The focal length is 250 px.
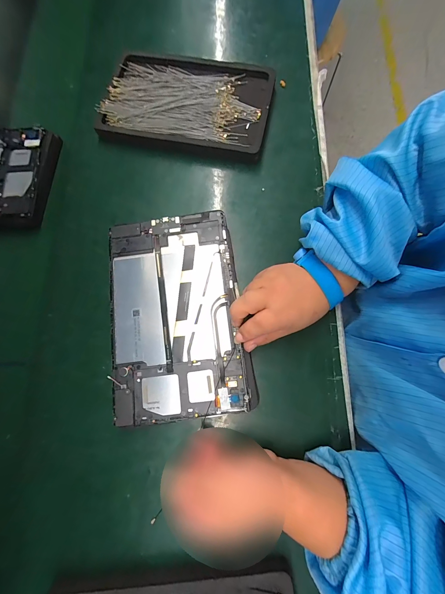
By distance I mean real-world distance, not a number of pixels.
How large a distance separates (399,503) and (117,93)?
0.594 metres

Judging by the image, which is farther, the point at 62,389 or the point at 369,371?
the point at 62,389

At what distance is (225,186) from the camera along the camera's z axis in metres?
0.358

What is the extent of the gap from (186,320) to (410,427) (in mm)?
234

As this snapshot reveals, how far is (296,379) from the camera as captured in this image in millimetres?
304

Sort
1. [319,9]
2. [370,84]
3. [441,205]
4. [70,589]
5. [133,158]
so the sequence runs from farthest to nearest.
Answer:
[370,84], [319,9], [133,158], [70,589], [441,205]

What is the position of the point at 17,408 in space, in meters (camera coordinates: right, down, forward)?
(-0.252, 0.137, 0.311)

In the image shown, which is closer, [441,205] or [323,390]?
[441,205]

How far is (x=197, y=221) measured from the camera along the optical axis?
1.064 feet

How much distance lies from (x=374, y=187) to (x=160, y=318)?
0.831ft

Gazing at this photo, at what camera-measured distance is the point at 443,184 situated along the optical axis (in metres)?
0.200

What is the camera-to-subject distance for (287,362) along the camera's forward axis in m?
0.309

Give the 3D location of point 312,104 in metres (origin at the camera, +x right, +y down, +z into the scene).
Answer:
(0.141, -0.300, 0.394)

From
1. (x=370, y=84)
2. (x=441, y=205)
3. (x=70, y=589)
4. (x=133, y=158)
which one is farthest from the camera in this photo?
(x=370, y=84)

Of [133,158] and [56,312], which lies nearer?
[56,312]

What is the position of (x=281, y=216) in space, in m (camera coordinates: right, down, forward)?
(0.082, -0.110, 0.349)

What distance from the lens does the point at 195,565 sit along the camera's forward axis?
25.5cm

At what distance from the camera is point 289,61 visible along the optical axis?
0.419 meters

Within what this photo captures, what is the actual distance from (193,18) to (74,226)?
0.420m

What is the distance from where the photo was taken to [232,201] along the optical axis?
14.04 inches

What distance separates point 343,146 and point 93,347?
1441mm

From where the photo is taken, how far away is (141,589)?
24.6 cm

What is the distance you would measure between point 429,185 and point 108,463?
0.422m
